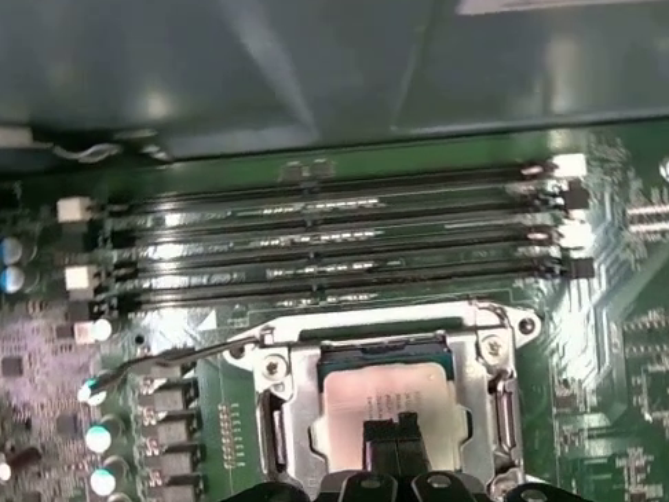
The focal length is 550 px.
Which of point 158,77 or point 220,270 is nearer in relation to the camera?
point 158,77

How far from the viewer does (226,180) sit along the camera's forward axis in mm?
177

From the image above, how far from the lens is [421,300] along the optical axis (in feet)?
0.57

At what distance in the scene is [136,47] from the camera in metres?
0.08

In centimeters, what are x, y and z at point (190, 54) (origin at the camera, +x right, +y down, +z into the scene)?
(-2.3, -3.1, 8.5)

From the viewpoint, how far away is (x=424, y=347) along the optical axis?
0.17 meters

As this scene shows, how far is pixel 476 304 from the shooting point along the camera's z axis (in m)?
0.17

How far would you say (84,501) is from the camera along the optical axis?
186 mm

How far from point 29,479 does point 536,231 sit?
184 mm

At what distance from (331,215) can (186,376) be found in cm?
7.1

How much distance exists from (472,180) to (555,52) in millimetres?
79

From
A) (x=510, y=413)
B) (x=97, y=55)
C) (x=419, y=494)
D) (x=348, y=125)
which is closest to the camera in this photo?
(x=97, y=55)

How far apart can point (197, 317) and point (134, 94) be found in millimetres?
90

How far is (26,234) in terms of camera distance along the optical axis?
182 mm

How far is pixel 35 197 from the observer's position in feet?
0.60

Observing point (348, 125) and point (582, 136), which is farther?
point (582, 136)

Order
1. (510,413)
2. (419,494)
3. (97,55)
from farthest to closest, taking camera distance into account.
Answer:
(510,413), (419,494), (97,55)

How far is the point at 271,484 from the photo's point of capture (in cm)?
10.8

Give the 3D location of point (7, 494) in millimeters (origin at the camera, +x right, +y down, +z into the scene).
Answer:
(-108, 80, 187)

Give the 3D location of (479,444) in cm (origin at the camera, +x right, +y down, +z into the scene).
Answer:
(4.6, 6.1, 17.2)

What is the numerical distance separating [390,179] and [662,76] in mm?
81

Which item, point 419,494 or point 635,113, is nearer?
point 419,494

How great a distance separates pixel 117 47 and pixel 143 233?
0.338 ft
